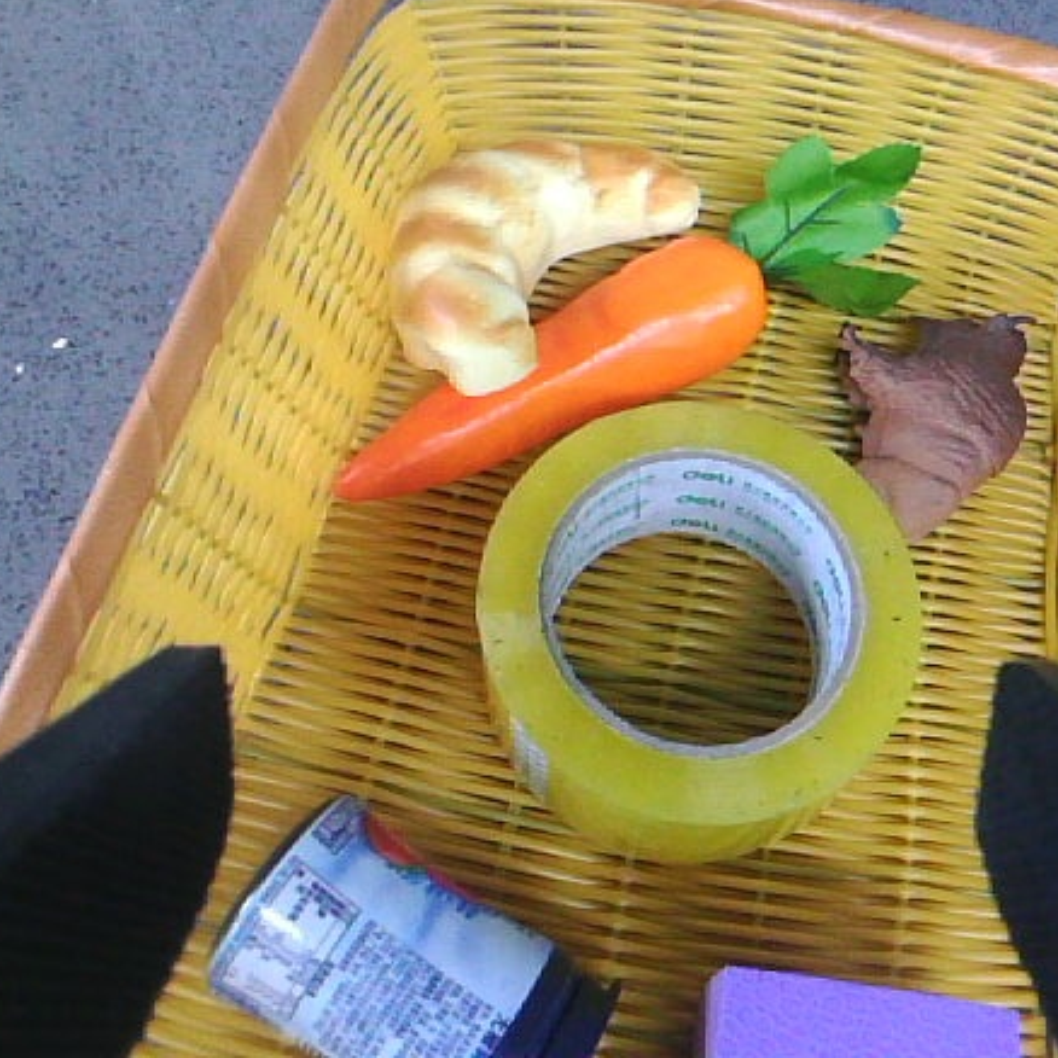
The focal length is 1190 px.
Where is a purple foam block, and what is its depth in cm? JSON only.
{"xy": [762, 1010], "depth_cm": 24.0}
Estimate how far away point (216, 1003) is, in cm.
27.4
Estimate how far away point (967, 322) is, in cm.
37.1
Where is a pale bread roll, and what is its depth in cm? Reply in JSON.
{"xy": [501, 213], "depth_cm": 34.8}
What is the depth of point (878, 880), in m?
0.312
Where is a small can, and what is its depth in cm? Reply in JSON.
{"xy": [356, 948], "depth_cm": 24.8}
